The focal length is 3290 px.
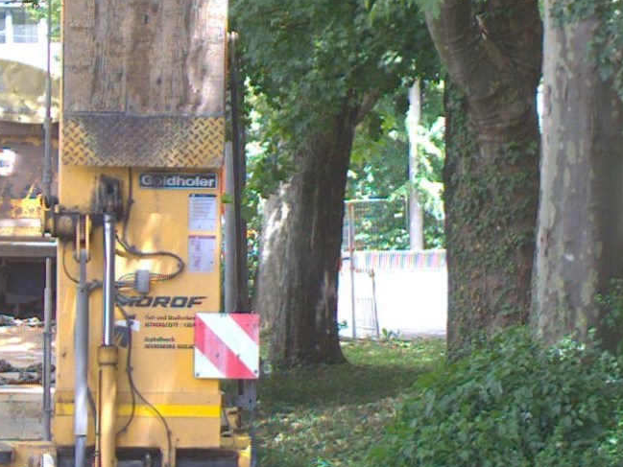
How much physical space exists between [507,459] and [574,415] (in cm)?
43

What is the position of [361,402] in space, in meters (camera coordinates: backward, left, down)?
(-27.31, -0.42, 1.39)

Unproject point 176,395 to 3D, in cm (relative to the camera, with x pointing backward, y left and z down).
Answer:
(-1404, 58, 69)

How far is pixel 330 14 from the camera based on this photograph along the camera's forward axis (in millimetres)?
24437

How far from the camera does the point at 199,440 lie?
46.1ft

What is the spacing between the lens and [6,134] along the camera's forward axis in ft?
82.0

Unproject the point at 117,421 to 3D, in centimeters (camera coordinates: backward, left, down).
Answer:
(-1397, 82, 79)

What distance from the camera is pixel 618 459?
16.6 meters

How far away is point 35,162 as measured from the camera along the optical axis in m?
25.0

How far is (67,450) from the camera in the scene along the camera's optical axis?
1415 cm

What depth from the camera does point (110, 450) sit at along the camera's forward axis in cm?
1392

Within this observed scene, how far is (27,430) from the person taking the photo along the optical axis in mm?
14440

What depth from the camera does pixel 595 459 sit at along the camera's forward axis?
54.6 ft
